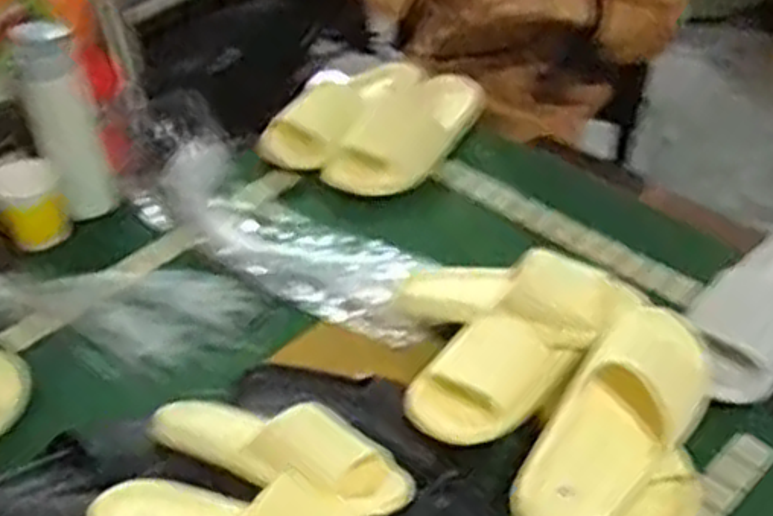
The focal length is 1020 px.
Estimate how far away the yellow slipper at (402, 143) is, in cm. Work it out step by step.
Opposite edges: (455, 75), (355, 195)
Actual size across the line of sight ≈ 19.6 cm
Size in pixels = √((455 − 355)² + (195 − 75)²) = 156 px
Depth = focal length × actual size / size in pixels = 1020 × 19.6 / 156 = 128.2 cm
